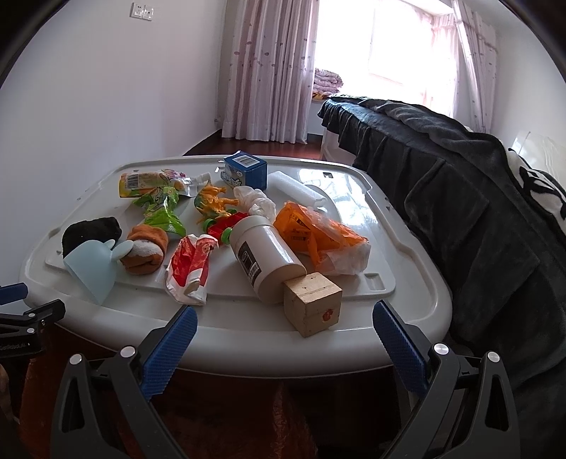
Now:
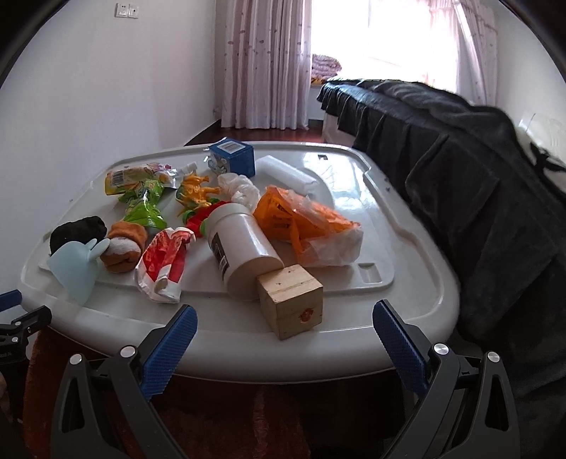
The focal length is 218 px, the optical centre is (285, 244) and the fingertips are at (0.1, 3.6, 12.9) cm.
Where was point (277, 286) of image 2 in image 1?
[304, 289]
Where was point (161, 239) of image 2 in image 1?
[184, 245]
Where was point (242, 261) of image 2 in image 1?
[274, 268]
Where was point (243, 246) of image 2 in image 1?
[272, 254]
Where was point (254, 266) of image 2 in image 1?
[282, 272]
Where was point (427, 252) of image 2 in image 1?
[423, 265]
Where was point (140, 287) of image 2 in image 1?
[168, 289]
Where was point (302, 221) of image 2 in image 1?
[321, 235]
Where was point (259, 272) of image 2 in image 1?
[286, 278]
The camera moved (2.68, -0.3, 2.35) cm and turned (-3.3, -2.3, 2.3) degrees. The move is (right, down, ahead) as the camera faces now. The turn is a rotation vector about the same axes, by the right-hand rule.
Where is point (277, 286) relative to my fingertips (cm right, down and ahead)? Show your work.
In image 1: (304, 289)
Lens distortion: small
Corrected for the turn = (304, 289) rotated by (3.3, 2.3, -2.3) degrees = (314, 275)
Disparity in x = 314 − 277 = 37 px
Pixels from centre = 314 − 285 = 29 px
Depth = (focal length × move right − pixels from centre × move ahead) / disparity = (218 × 2.68 − 29 × 2.35) / 37 = (584.24 − 68.15) / 37 = 516.09 / 37 = 13.9 cm
Right of the camera = (x − centre x) × depth / focal length = (277 − 285) × 13.9 / 218 = -0.5 cm
Down from the camera = (y − centre y) × depth / focal length = (286 − 244) × 13.9 / 218 = 2.7 cm
From the fingertips = (right, down, depth) − fingertips = (-0.5, 2.7, 13.9) − (0.1, 3.6, 12.9) = (-0.6, -0.9, 1.0) cm
Between the fingers? maybe
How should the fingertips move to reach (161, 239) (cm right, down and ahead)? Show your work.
In image 1: (184, 245)
Lens distortion: too large to triangulate
Estimated depth ≈ 18.7 cm
Right of the camera ≈ -12.1 cm
Down from the camera ≈ -0.4 cm
From the fingertips = (right, down, depth) − fingertips = (-12.1, -0.4, 18.7) − (0.1, 3.6, 12.9) = (-12.2, -4.0, 5.8) cm
Between the fingers? no
